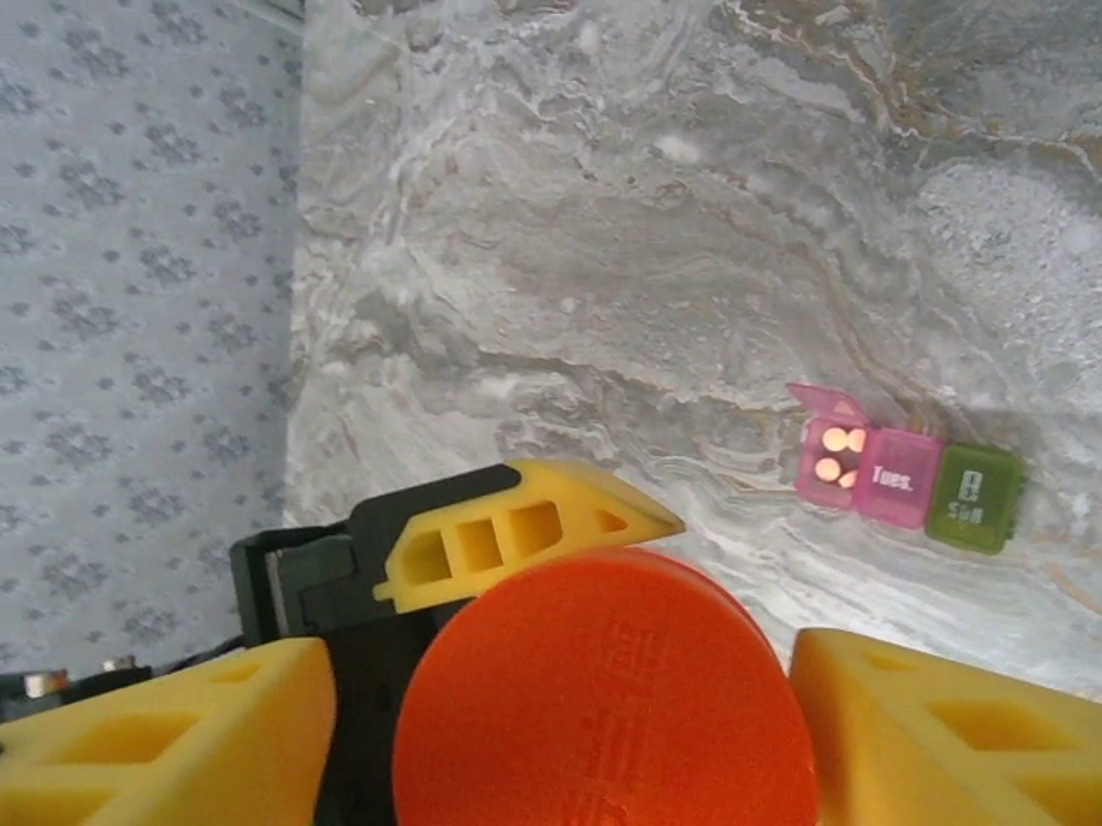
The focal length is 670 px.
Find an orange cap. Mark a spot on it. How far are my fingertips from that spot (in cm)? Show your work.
Where the fingertips would meet: pixel (560, 668), depth ≈ 9.3 cm
Orange cap: pixel (603, 692), depth ≈ 7.7 cm
Ahead = object depth − fingertip depth = 7.7 − 9.3 = -1.6 cm
Right of the fingertips ≈ 0.5 cm
Down from the fingertips ≈ -0.3 cm
Total distance = √(ahead² + right² + down²) = √((-1.6)² + 0.5² + (-0.3)²) = 1.7 cm
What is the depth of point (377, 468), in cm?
56.8
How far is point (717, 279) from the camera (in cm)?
36.8
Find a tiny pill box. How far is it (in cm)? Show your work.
Position in the image: (897, 463)
Edges: (804, 441), (935, 477)
Size in pixels = √((935 − 804)² + (477 − 441)²) = 136 px
Physical size ≈ 5.7 cm
Distance from the camera = focal length × physical size ÷ size in pixels = 670 × 5.7 ÷ 136 = 28.1 cm
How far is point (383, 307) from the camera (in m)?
0.57
